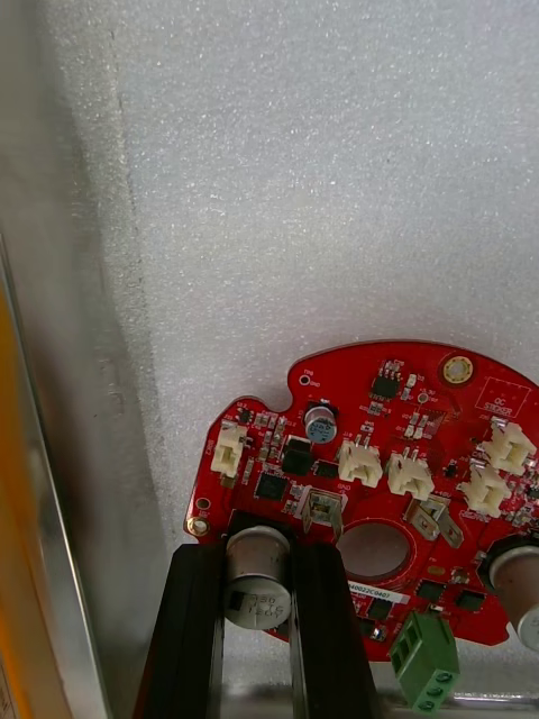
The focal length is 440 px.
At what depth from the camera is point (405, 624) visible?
115 mm

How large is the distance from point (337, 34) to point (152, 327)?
0.073m

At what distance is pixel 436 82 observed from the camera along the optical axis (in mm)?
86

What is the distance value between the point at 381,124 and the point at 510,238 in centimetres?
3.7

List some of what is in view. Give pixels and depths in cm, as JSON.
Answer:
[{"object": "board", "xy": [383, 449], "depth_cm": 9.7}]

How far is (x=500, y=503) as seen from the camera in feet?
0.328

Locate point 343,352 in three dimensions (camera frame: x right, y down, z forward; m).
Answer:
(0.017, 0.001, 0.091)

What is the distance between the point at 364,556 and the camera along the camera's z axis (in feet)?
0.363

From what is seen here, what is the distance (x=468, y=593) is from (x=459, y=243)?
0.087m

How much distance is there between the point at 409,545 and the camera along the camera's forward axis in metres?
0.108

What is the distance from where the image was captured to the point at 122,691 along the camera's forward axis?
0.387 feet

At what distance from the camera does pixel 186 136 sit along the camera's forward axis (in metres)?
0.093

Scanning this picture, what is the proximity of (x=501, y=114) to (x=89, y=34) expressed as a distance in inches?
3.30

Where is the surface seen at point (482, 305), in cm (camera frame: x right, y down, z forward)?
(5.0, -1.0, 9.9)

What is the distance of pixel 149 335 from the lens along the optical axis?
0.107 m
